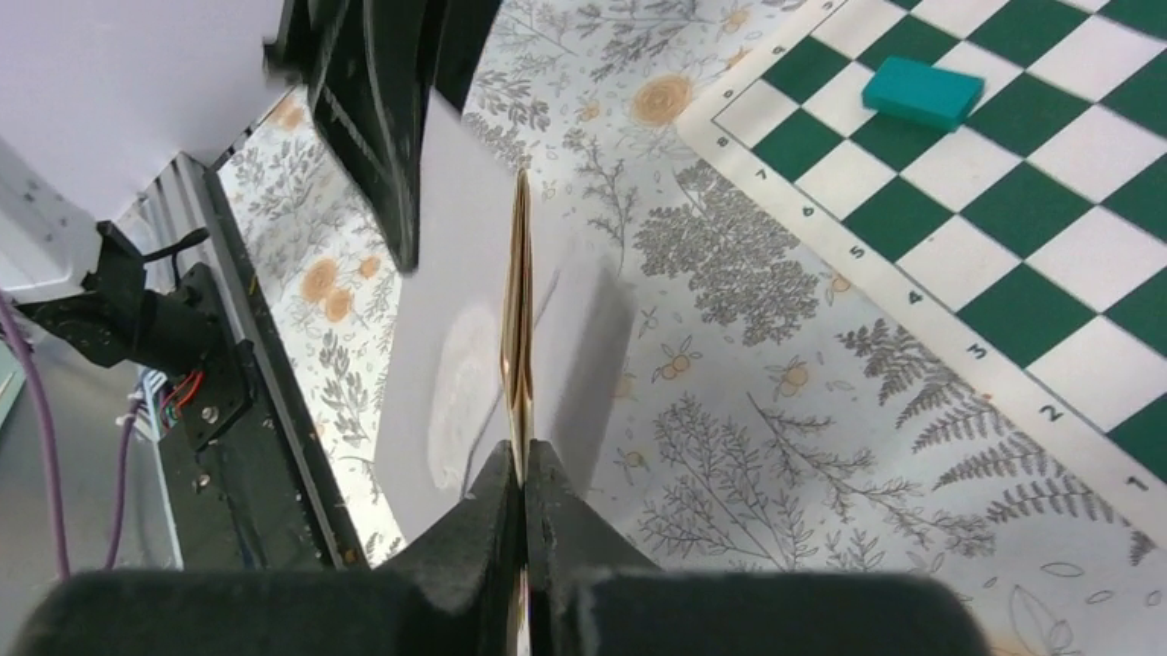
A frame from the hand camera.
Query: I'd like to know the width of the teal block.
Result: 28 millimetres
Query: The teal block, length end to end?
Result: 50 millimetres
Query: What's the distance from my viewpoint to the teal block?
Result: 328 millimetres
